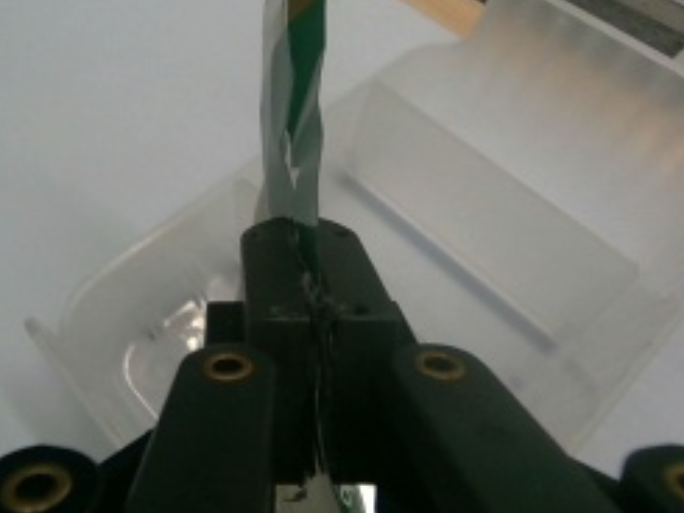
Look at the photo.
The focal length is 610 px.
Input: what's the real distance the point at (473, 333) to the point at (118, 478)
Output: 23.2 centimeters.
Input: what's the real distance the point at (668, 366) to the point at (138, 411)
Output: 22.4 centimeters.
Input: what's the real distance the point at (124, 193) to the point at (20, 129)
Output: 7.4 centimeters.
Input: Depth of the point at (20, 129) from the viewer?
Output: 29.9 centimeters.
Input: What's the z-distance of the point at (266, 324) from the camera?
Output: 8.2 centimeters.
